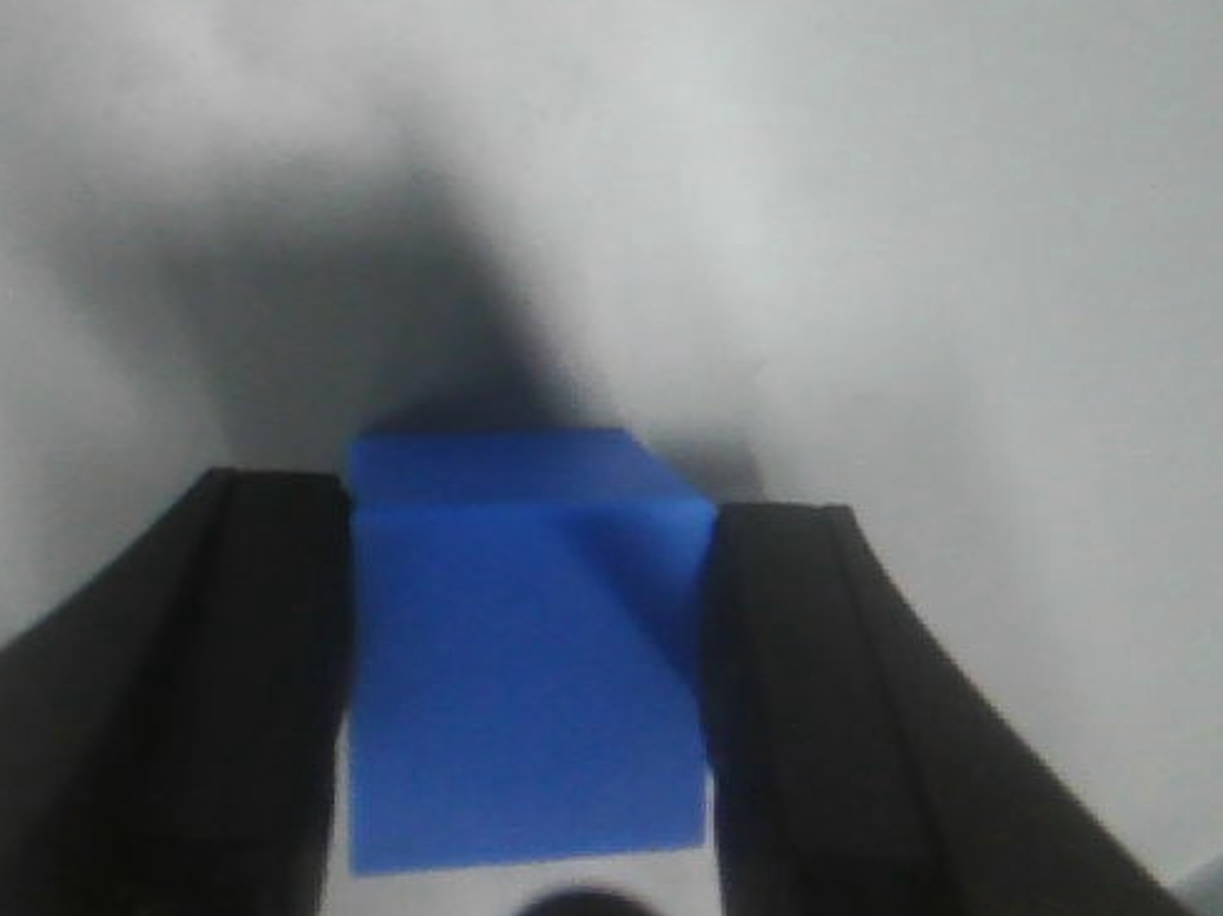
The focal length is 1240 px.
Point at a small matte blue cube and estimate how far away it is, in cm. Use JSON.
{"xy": [527, 565], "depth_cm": 11.4}
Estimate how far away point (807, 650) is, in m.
0.097
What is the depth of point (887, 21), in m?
0.156
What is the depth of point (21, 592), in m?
0.145
